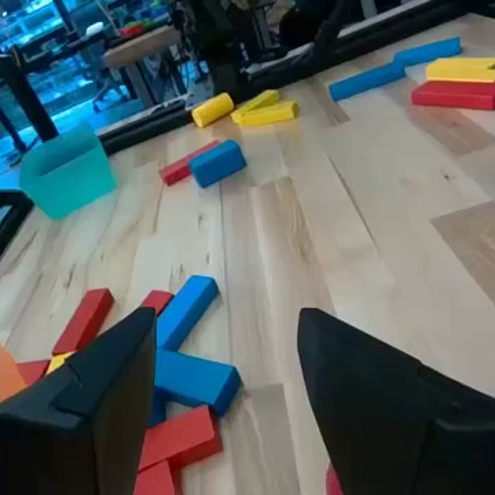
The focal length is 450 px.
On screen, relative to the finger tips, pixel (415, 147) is higher.
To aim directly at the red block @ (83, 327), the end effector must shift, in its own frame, down.
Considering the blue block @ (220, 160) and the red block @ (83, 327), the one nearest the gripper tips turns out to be the red block.
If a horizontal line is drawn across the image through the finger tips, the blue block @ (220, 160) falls above it.
